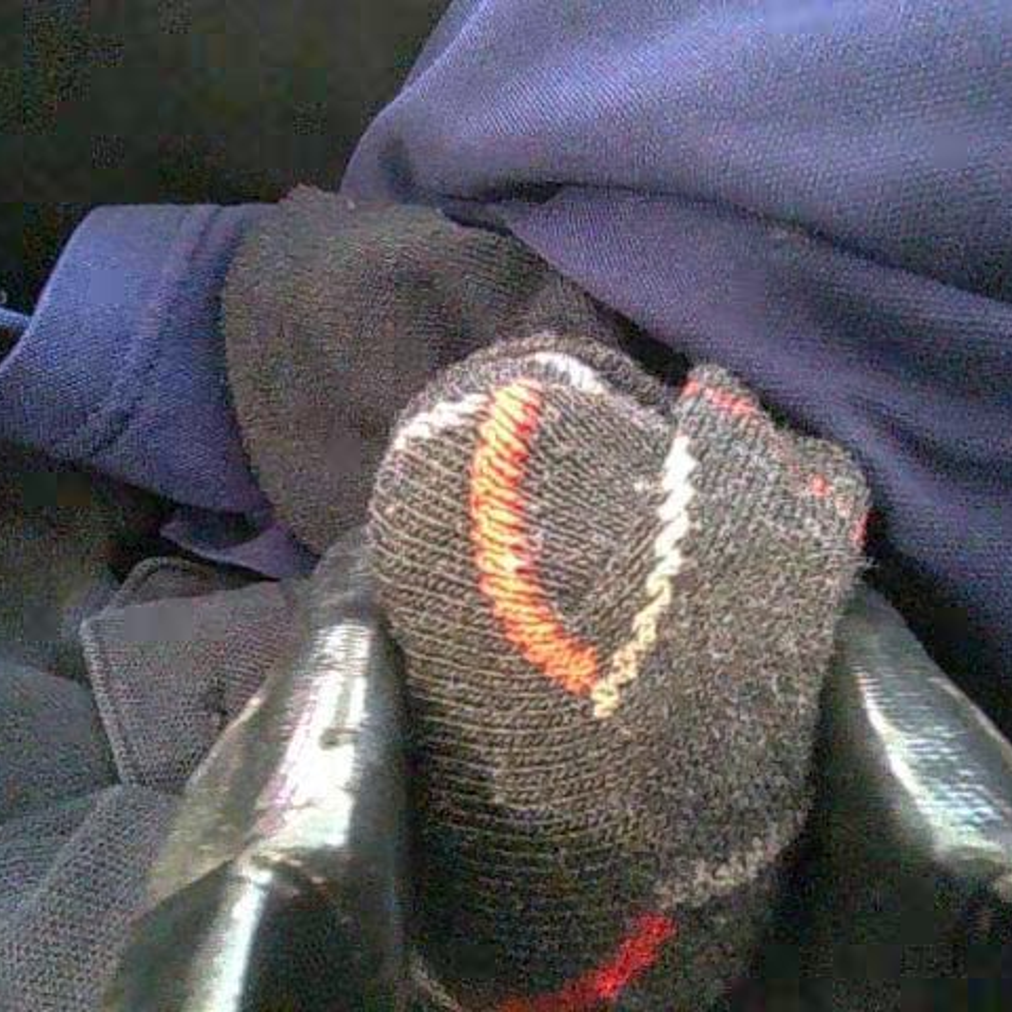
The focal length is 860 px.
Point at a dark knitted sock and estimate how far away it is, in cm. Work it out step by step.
Pixel: (614, 559)
Opposite edges: (406, 653), (812, 729)
Size in the image = √((812 − 406)² + (729 − 653)²) = 413 px
True size ≈ 3.2 cm
Depth = focal length × true size ÷ size in the image = 860 × 3.2 ÷ 413 = 6.7 cm
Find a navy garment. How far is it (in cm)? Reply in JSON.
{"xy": [890, 209], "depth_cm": 7.6}
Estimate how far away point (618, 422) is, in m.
0.069
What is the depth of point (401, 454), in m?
0.070
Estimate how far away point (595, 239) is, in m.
0.101
